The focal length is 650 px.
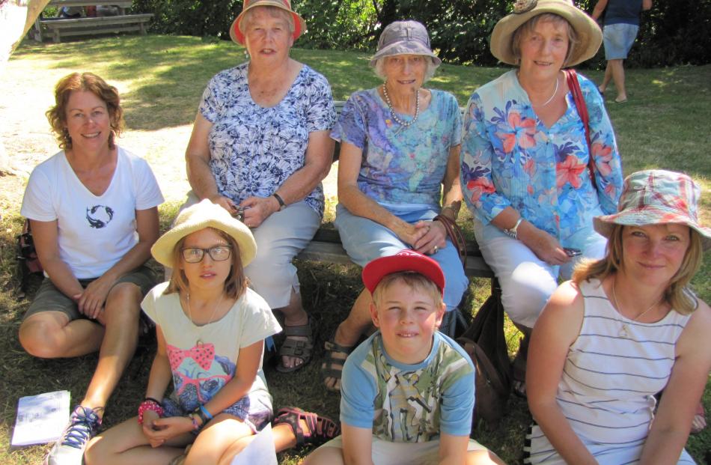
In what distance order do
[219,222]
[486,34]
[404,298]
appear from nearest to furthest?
[404,298] < [219,222] < [486,34]

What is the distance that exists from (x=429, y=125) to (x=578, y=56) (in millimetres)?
803

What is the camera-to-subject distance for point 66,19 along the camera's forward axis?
1321 centimetres

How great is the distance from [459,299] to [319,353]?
939 millimetres

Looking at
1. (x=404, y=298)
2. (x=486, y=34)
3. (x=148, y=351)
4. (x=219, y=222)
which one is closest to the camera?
(x=404, y=298)

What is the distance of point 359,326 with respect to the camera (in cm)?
322

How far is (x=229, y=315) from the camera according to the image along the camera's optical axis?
2717mm

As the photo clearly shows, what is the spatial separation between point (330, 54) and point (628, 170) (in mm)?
6860

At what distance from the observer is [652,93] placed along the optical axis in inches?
348

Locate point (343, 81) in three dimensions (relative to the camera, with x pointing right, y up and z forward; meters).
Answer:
(-0.17, 2.05, 8.93)

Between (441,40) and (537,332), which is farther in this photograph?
(441,40)

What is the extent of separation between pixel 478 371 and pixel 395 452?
22.7 inches

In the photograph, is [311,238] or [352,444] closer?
[352,444]

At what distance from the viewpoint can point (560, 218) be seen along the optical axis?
10.3 feet

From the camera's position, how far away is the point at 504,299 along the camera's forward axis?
292 cm

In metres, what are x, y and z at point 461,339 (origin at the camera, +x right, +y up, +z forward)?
(0.47, -0.48, 2.92)

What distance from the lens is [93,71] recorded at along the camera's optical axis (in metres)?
9.41

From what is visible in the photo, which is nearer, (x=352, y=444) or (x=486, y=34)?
(x=352, y=444)

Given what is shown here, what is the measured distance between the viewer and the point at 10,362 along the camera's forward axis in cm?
335

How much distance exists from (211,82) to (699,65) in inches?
398

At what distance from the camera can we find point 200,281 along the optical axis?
2.64m

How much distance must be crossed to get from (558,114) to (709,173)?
125 inches

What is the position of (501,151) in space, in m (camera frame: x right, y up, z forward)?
(0.71, 0.39, 3.18)
